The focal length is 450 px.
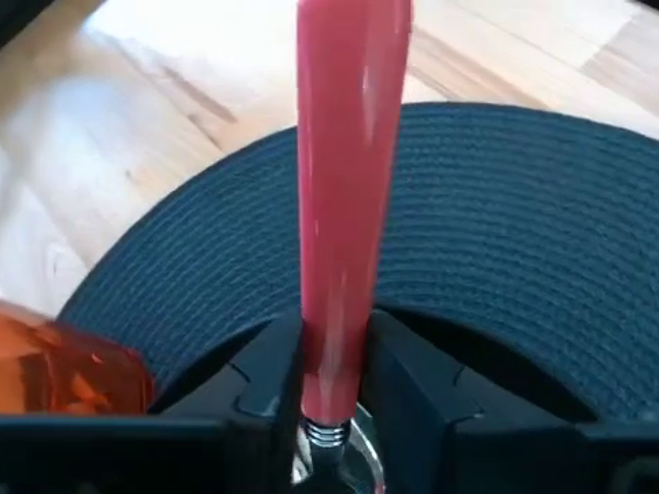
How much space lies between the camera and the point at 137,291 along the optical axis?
0.202 m

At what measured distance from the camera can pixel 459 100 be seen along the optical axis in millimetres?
209

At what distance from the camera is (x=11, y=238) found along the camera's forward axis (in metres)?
0.228

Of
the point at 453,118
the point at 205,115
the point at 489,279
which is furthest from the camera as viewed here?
the point at 205,115

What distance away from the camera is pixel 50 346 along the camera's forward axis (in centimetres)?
13.2

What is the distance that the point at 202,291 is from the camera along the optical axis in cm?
19.7

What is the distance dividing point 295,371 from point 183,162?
181 mm

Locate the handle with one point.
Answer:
(348, 180)

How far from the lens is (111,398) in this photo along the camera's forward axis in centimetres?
15.3

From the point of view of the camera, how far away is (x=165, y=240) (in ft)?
0.683

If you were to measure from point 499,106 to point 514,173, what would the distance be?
0.033 m

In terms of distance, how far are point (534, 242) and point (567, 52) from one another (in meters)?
0.094

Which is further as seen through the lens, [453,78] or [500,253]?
[453,78]

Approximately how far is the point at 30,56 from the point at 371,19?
304mm

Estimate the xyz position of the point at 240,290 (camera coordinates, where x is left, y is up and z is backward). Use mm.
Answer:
(40, -19, -194)

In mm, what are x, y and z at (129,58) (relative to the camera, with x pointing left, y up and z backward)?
(118, 112, -253)

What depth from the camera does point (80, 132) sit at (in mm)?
242

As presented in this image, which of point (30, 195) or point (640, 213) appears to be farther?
point (30, 195)
